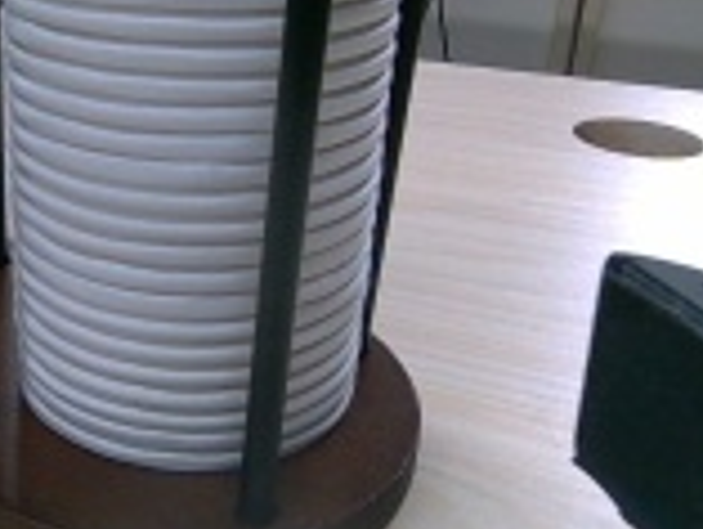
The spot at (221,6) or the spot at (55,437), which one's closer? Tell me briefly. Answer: The spot at (221,6), I think.
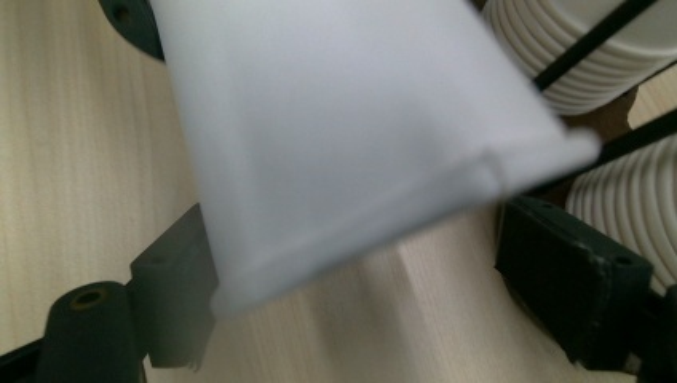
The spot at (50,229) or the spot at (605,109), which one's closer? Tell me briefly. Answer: The spot at (50,229), I think.
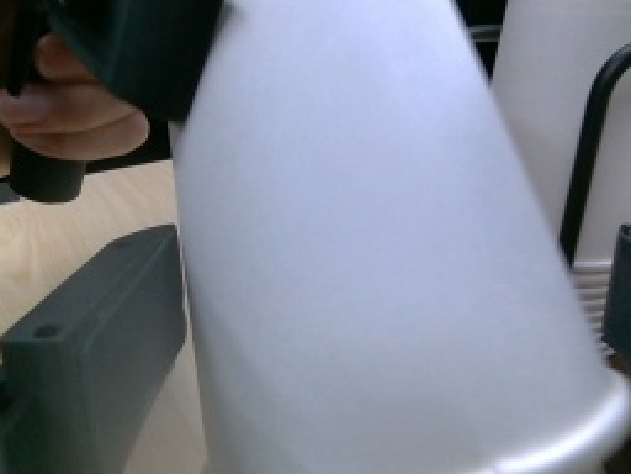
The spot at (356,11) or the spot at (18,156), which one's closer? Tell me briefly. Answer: The spot at (356,11), I think.
